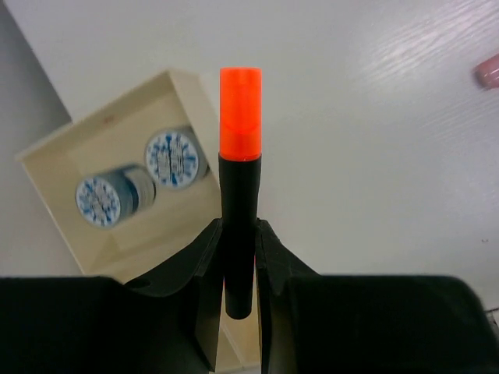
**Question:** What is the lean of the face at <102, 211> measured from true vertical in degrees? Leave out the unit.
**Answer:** 89

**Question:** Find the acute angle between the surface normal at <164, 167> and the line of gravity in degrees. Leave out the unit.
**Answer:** 1

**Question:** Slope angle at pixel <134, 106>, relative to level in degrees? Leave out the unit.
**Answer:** 86

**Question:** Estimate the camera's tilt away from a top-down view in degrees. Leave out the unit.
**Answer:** 21

